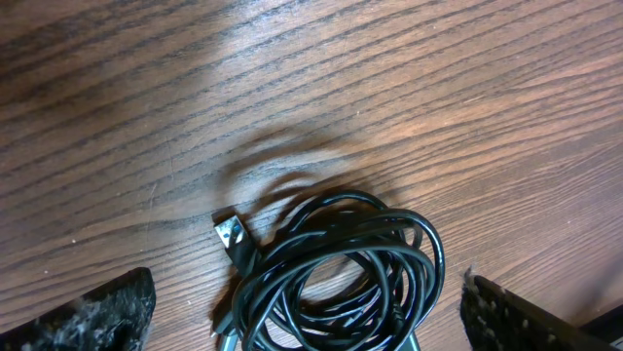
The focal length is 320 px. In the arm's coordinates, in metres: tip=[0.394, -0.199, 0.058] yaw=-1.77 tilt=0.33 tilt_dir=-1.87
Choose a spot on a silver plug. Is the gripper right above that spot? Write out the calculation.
Silver plug: pixel (229, 231)
Where the gripper would land: (265, 184)
Error right in the image ≈ -0.020 m
Error up in the image ≈ -0.018 m
Image right, in the arm's axes = (cos(yaw), sin(yaw)) = (cos(-1.77), sin(-1.77)) = (-0.198, -0.980)
Image up, in the arm's axes = (-sin(yaw), cos(yaw)) = (0.980, -0.198)
Move = error right × image right + error up × image up = -0.020 × (-0.198, -0.980) + (-0.018) × (0.980, -0.198) = (-0.014, 0.023) m
New position = tip + move = (0.394, -0.199) + (-0.014, 0.023) = (0.380, -0.176) m
Length of the move = √((-0.014)² + 0.023²) = 0.027 m
Lined up (within 0.02 m)? 0.027 ≥ 0.02, so no
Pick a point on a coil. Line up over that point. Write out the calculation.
Coil: pixel (340, 278)
Where the gripper would land: (265, 184)
Error right in the image ≈ 0.044 m
Error up in the image ≈ -0.078 m
Image right, in the arm's axes = (cos(yaw), sin(yaw)) = (cos(-1.77), sin(-1.77)) = (-0.198, -0.980)
Image up, in the arm's axes = (-sin(yaw), cos(yaw)) = (0.980, -0.198)
Move = error right × image right + error up × image up = 0.044 × (-0.198, -0.980) + (-0.078) × (0.980, -0.198) = (-0.085, -0.028) m
New position = tip + move = (0.394, -0.199) + (-0.085, -0.028) = (0.309, -0.227) m
Length of the move = √((-0.085)² + (-0.028)²) = 0.089 m
Lined up before the move (within 0.02 m)? 0.089 ≥ 0.02, so no
